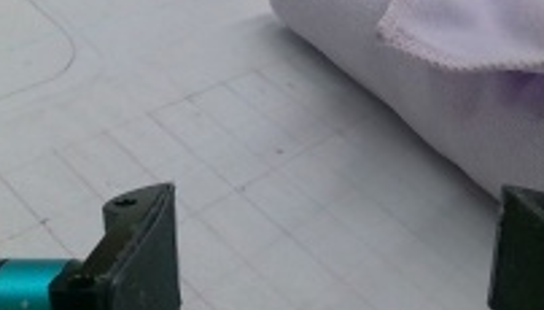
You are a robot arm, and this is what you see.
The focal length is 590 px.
distance camera the spot at (195, 265)
Tell me briefly.
Roughly 17.4 centimetres.
Determine whether the spot at (510, 128) is positioned farther from the camera than the spot at (111, 257).
yep
Say the depth of the spot at (179, 41). Answer in a sentence.
It's roughly 26.3 centimetres from the lens.
Work out which of the spot at (499, 125) and the spot at (276, 63) is closer to the camera. Answer in a sentence.
The spot at (499, 125) is closest.
So how far away from us is the spot at (321, 233) in this picture? Answer in a sentence.
It's roughly 19.6 centimetres from the lens.
